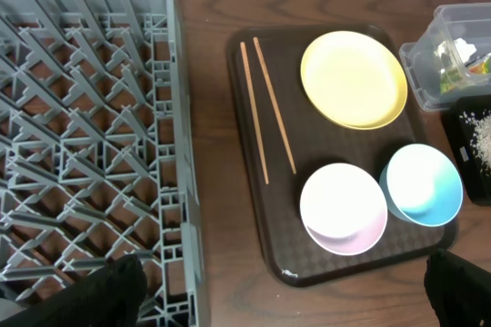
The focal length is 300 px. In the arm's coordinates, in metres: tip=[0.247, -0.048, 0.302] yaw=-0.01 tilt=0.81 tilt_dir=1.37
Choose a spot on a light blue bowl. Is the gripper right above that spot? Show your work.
Light blue bowl: at (420, 183)
Spot straight below the gripper: (233, 266)
Gap right in the picture ≈ 0.280 m
Gap up in the picture ≈ 0.123 m
Picture right, in the arm's axes = (cos(yaw), sin(yaw)) = (cos(-0.01), sin(-0.01)) = (1.000, -0.010)
Picture up, in the arm's axes = (-sin(yaw), cos(yaw)) = (0.010, 1.000)
Move = gap right × picture right + gap up × picture up = 0.280 × (1.000, -0.010) + 0.123 × (0.010, 1.000) = (0.281, 0.120) m
New position = tip + move = (0.247, -0.048) + (0.281, 0.120) = (0.528, 0.072) m
Length of the move = √(0.281² + 0.120²) = 0.306 m
Lined up (within 0.02 m)? 0.306 ≥ 0.02, so no
